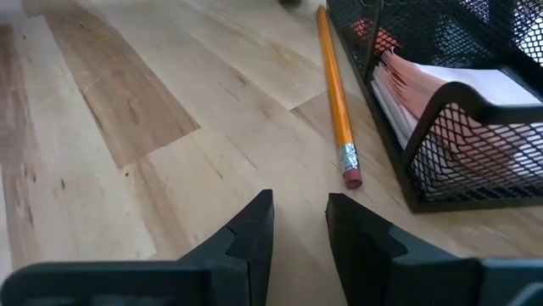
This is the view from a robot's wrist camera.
I'd like to know which is nearer the camera: the point at (x=379, y=245) or the point at (x=138, y=230).
[A] the point at (x=138, y=230)
[B] the point at (x=379, y=245)
B
Camera-to-point at (x=91, y=176) range?
[A] 16.0 cm
[B] 10.4 cm
B
In this picture, how far from the camera is the point at (x=128, y=166)?
[A] 5.6 cm
[B] 10.9 cm
B
The point at (x=91, y=176) to the point at (x=138, y=230), how far?
[A] 4.9 cm
[B] 3.2 cm
B
